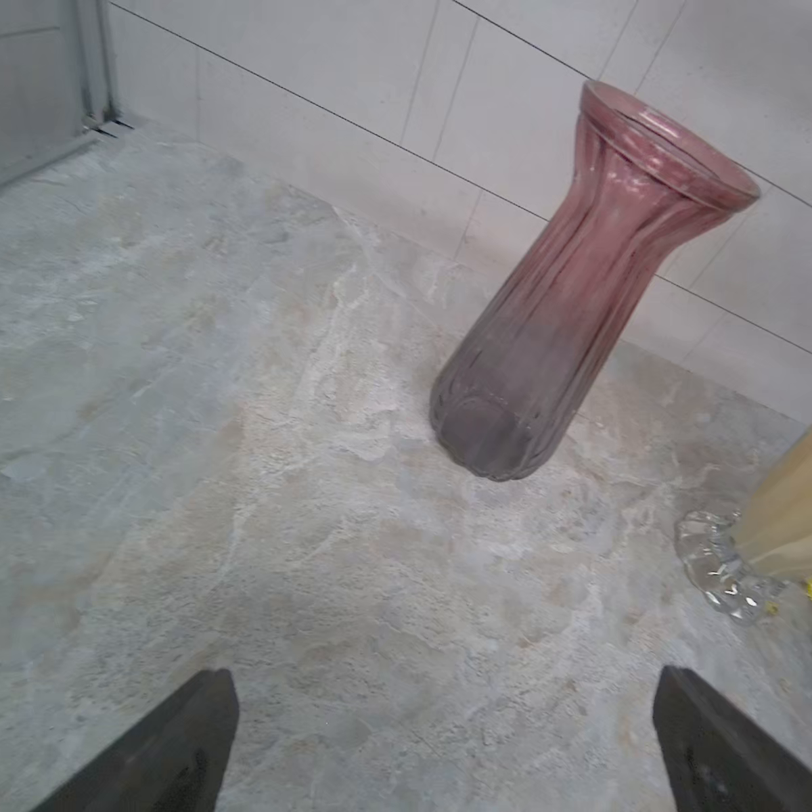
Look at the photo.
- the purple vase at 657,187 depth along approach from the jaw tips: 15.5 centimetres
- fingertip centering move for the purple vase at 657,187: right 9.0 centimetres and up 8.4 centimetres
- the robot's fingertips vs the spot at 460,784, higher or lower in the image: higher
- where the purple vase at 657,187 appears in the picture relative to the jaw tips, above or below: above
